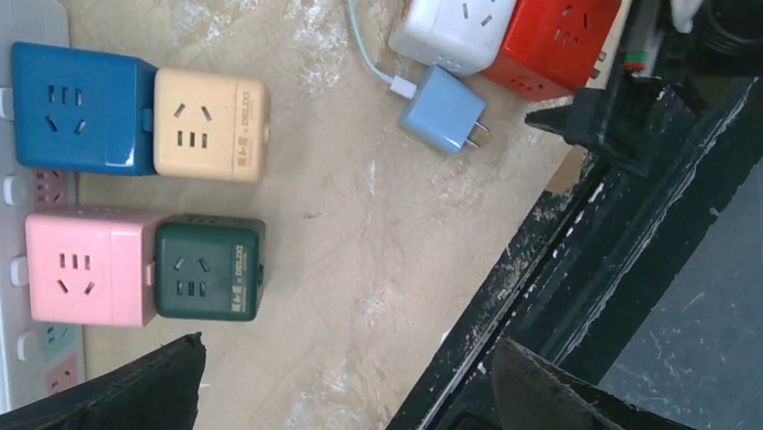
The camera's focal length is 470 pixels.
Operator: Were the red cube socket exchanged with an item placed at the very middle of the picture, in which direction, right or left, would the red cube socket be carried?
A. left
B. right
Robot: A. left
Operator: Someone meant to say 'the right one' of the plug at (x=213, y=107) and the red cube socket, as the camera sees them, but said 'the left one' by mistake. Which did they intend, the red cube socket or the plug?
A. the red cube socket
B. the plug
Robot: A. the red cube socket
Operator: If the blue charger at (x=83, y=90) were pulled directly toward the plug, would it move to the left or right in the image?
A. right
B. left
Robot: A. right
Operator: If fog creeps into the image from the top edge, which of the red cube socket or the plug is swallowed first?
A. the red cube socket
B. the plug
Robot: A. the red cube socket
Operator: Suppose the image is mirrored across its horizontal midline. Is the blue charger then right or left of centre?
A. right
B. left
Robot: B. left
